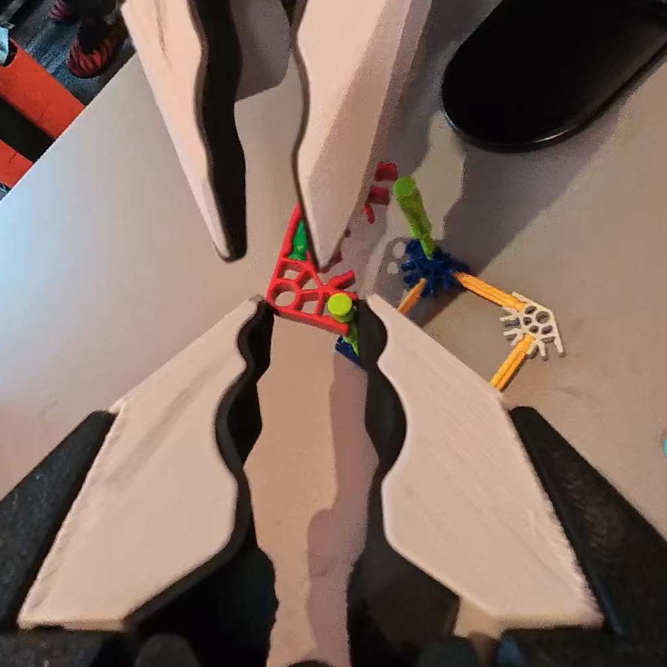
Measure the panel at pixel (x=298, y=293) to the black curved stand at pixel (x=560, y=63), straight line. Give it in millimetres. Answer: Close to 123 millimetres.
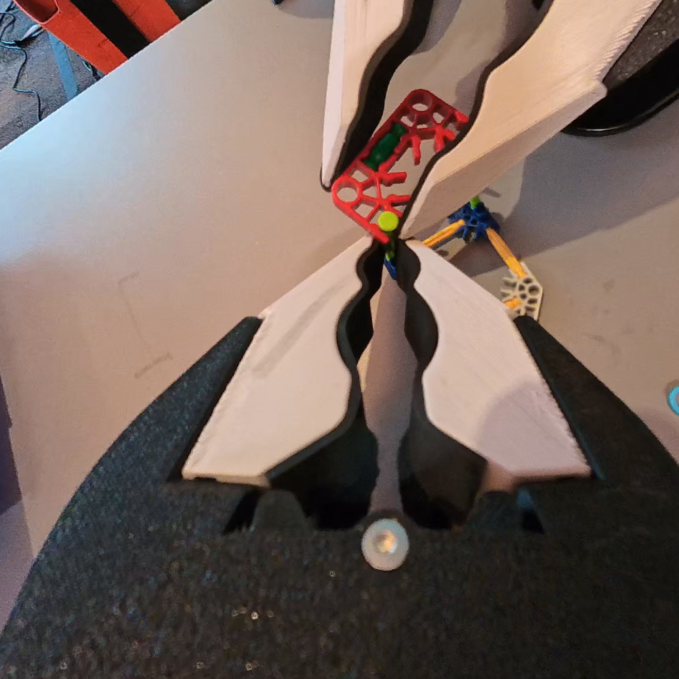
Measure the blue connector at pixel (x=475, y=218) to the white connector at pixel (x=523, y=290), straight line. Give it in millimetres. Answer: Close to 33 millimetres.
